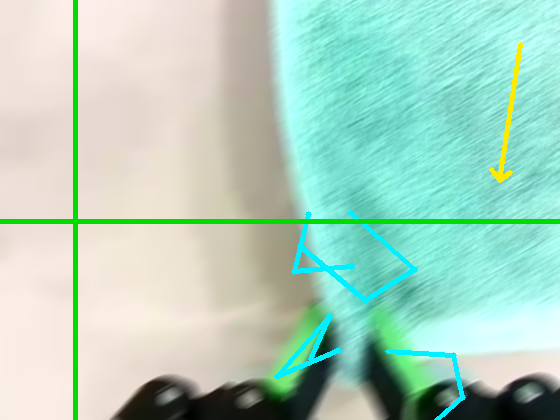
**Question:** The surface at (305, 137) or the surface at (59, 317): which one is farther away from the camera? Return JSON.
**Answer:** {"estimate": "surface at (59, 317)"}

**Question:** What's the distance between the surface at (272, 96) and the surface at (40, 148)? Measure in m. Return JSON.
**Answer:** {"estimate_m": 0.069}

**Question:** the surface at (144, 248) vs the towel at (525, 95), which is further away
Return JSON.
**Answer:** {"estimate": "surface at (144, 248)"}

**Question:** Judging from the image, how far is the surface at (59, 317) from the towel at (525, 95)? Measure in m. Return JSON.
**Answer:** {"estimate_m": 0.155}

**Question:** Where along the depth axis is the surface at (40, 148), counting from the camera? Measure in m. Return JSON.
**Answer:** {"estimate_m": 0.137}

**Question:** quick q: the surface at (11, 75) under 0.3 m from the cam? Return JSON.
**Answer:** {"estimate": true}

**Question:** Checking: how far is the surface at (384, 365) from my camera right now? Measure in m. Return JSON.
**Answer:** {"estimate_m": 0.122}

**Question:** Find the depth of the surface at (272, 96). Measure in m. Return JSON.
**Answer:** {"estimate_m": 0.131}

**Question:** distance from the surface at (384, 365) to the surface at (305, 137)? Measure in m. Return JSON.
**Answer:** {"estimate_m": 0.061}

